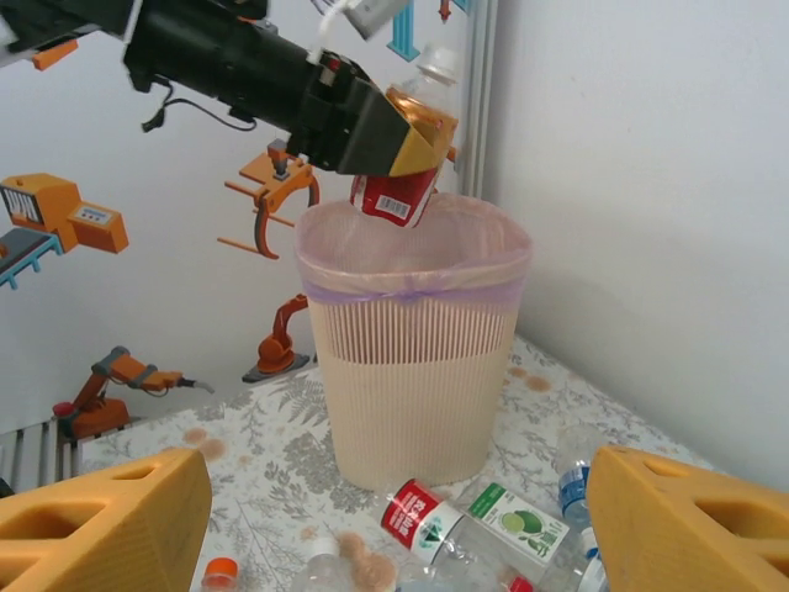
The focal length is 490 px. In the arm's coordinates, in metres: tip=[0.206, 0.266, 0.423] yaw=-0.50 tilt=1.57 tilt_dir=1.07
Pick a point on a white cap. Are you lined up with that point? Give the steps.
White cap: at (437, 61)
Going straight down, the gripper lands: below the image
Offset right in the image ~ 0.026 m
Offset up in the image ~ 0.309 m
Image right, in the arm's axes = (cos(yaw), sin(yaw)) = (cos(-0.50), sin(-0.50)) = (0.878, -0.479)
Image up, in the arm's axes = (-sin(yaw), cos(yaw)) = (0.479, 0.878)
Move = offset right * image right + offset up * image up = 0.026 * (0.878, -0.479) + 0.309 * (0.479, 0.878) = (0.171, 0.259) m
Goal = tip + move = (0.206, 0.266) + (0.171, 0.259) = (0.377, 0.525) m
Distance to move = sqrt(0.171**2 + 0.259**2) = 0.310 m
Lined up (within 0.02 m)? 0.310 >= 0.02, so no
